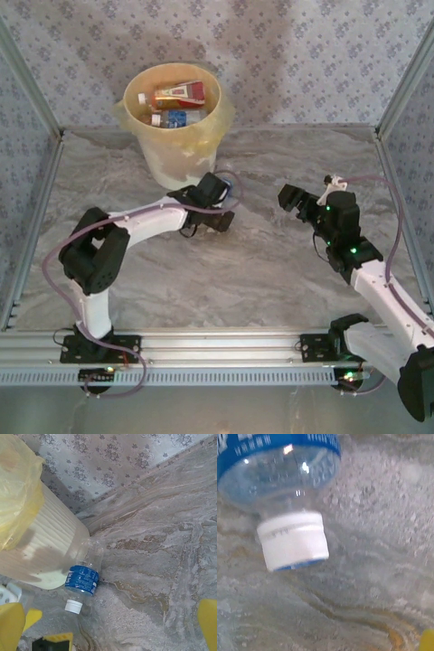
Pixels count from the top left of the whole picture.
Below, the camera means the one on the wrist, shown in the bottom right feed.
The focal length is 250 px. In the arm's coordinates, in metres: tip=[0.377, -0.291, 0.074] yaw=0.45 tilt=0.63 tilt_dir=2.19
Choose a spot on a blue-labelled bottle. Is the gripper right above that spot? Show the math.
Blue-labelled bottle: pixel (272, 455)
Going straight down, the gripper lands at: (306, 626)
Gap right in the picture ≈ -0.008 m
Gap up in the picture ≈ 0.071 m
Picture right, in the arm's axes = (cos(yaw), sin(yaw)) = (cos(0.45), sin(0.45)) = (0.900, 0.435)
Picture up, in the arm's axes = (-sin(yaw), cos(yaw)) = (-0.435, 0.900)
Move = gap right × picture right + gap up × picture up = -0.008 × (0.900, 0.435) + 0.071 × (-0.435, 0.900) = (-0.038, 0.060) m
New position = tip + move = (0.377, -0.291) + (-0.038, 0.060) = (0.339, -0.231) m
Distance to move = √((-0.038)² + 0.060²) = 0.071 m
Lined up (within 0.02 m)? 0.071 ≥ 0.02, so no
